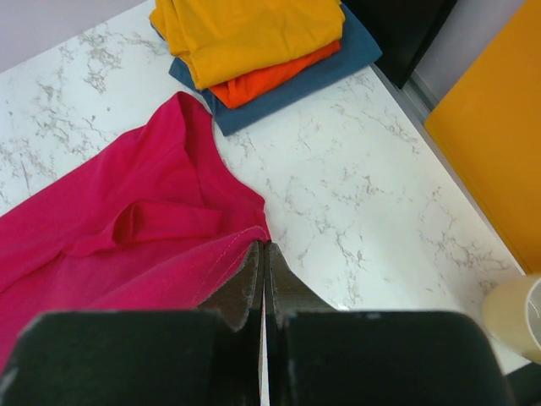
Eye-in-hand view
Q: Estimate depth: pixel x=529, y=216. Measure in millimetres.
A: Around 348mm.
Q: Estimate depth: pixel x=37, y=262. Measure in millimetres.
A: Around 412mm.
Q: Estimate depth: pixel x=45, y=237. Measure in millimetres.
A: Around 425mm.
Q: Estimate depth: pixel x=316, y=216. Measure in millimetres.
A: Around 407mm.
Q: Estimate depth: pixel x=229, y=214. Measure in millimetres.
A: Around 410mm.
